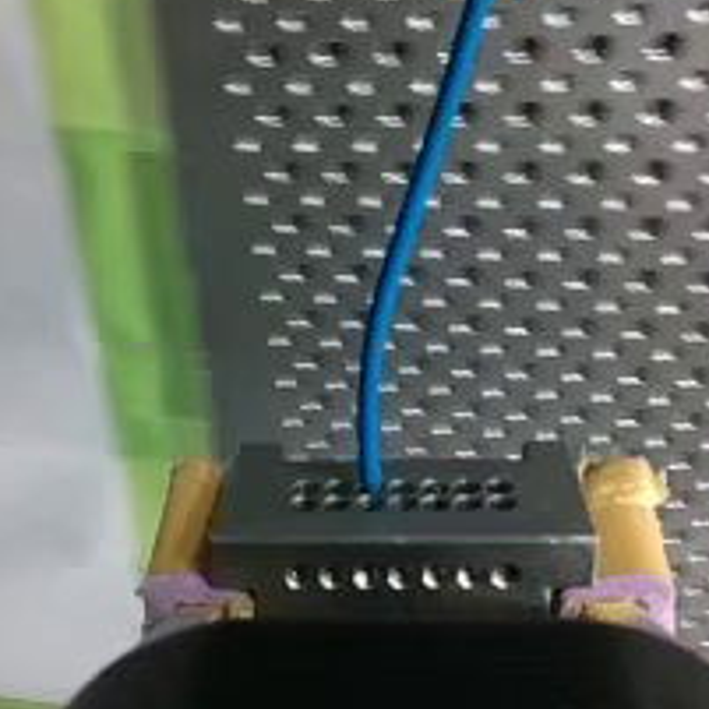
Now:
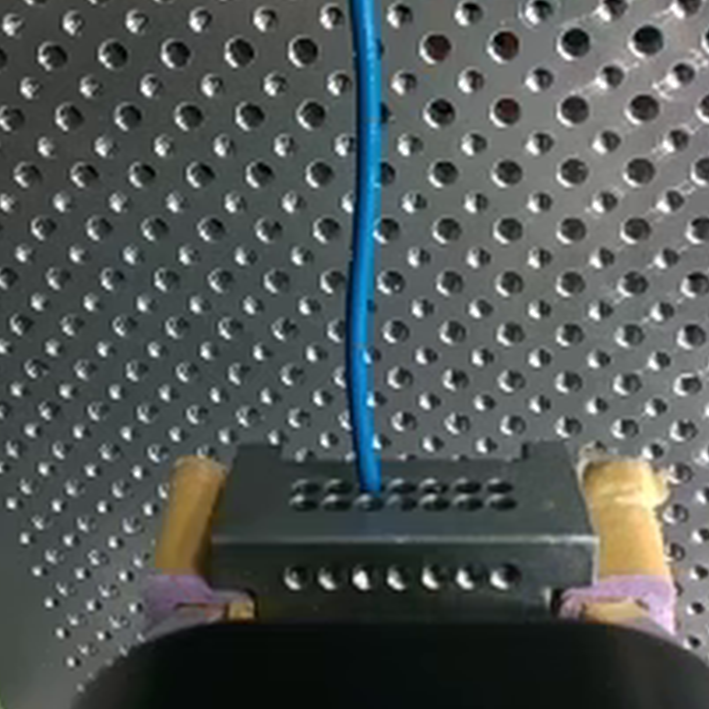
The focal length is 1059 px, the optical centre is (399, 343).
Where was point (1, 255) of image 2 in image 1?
[351, 201]
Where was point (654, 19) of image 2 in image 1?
out of view
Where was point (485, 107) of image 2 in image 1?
out of view
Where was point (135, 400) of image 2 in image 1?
[464, 356]
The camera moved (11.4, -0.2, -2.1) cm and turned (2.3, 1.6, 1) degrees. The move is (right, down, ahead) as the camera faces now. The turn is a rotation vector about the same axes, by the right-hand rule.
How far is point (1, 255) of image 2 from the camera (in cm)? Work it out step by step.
In image 1: (351, 201)
Lens distortion: small
Without the rotation = (351, 201) rotated by (-2.3, -1.6, -1) degrees = (320, 245)
Parallax in x = 320 − 1 = 319 px
Pixels from centre = 320 − 399 = -79 px
Depth = (focal length × move right − pixels from centre × move ahead) ÷ parallax = (1059 × 11.4 − (-79) × (-2.1)) ÷ 319 = (12072.6 − 165.9) ÷ 319 = 11906.7 ÷ 319 = 37.3 cm
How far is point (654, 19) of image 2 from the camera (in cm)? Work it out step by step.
In image 1: out of view, so can't triangulate
Estimated depth ≈ 29.9 cm
